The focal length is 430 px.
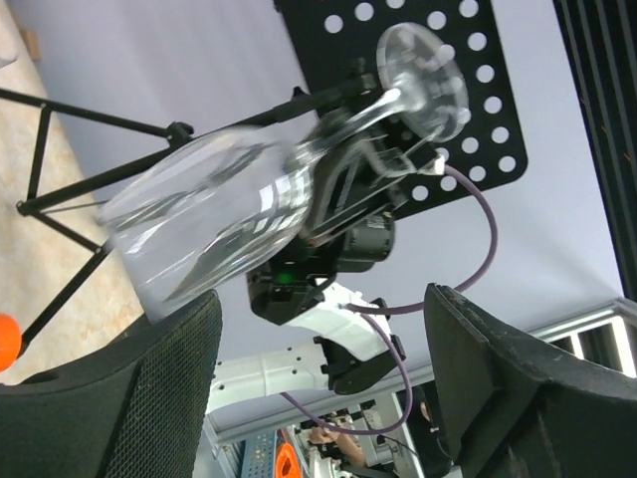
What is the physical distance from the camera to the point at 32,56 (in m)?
0.816

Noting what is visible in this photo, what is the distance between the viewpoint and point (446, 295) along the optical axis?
130 millimetres

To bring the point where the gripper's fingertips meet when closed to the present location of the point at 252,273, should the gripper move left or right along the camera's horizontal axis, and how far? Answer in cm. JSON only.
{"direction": "left", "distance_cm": 6.7}

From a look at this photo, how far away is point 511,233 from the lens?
870mm

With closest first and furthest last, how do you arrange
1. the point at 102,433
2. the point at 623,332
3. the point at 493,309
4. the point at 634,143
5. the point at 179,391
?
the point at 102,433 < the point at 179,391 < the point at 493,309 < the point at 634,143 < the point at 623,332

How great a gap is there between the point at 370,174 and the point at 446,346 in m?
0.189

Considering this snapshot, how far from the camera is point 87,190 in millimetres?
588

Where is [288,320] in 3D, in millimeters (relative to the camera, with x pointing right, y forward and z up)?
(-30, 429, -81)

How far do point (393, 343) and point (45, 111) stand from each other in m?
0.531

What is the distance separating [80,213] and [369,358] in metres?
0.555

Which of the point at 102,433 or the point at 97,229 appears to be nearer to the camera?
the point at 102,433

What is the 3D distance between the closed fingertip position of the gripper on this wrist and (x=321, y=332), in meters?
0.368

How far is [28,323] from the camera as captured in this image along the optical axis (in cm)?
56.3

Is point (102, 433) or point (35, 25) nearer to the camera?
point (102, 433)

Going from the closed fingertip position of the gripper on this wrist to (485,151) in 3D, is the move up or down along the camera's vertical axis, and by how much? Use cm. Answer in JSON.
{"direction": "up", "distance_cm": 14.2}

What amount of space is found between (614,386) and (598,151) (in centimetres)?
309.0

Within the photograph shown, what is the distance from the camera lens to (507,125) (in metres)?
0.588

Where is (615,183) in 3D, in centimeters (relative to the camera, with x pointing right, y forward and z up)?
(180.4, 254.4, 33.5)

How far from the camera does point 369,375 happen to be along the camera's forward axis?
589 mm

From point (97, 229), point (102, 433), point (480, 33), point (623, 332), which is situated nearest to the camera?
point (102, 433)

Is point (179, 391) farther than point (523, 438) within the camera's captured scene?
Yes

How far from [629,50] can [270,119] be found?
2.327 metres

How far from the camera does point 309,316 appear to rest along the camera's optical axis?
1.520ft

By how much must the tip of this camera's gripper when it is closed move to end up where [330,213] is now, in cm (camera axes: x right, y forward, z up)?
(0.5, 13.1, 3.6)

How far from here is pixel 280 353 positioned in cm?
63.6

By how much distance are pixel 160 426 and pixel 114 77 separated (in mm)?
899

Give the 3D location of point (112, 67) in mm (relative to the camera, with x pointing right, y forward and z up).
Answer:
(-396, 832, 331)
